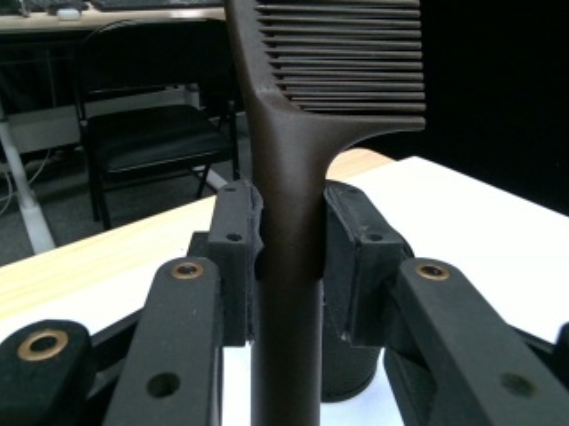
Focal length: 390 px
Prompt: How far away from the viewer does the spot at x=347, y=61 sit? Use a full sentence.
Response: In this image, the depth of the spot at x=347, y=61 is roughly 106 mm.

Prompt: checking depth order, the spot at x=349, y=334 or the spot at x=107, y=112 nearer the camera? Use a full sentence.
Response: Comparing the spot at x=349, y=334 and the spot at x=107, y=112, the smaller distance from the camera belongs to the spot at x=349, y=334.

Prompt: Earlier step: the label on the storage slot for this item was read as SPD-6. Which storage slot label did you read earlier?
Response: The storage slot label I read was SPD-6.

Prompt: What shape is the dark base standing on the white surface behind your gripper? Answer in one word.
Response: Cylindrical

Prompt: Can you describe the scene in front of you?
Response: My two gripper jaws are around the handle of a dark brown comb, which is upright with its teeth toward the top of the view. Behind it is a light wooden table with a white surface on it. A black folding chair stands on the dark floor to the left, and the background on the right is black.

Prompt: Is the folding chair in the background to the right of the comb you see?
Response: No, it's to the left.

Prompt: Determine whether the spot at x=438, y=144 is positioned farther from the camera than the spot at x=178, y=78. Yes or no?
Response: yes

Prompt: I'm trying to figure out if the spot at x=141, y=224 or the dark comb near x=303, y=178 is closer to the camera. Which? Use a full sentence.
Response: Looking at the spot at x=141, y=224 and the dark comb near x=303, y=178, the camera sits closer to the dark comb near x=303, y=178.

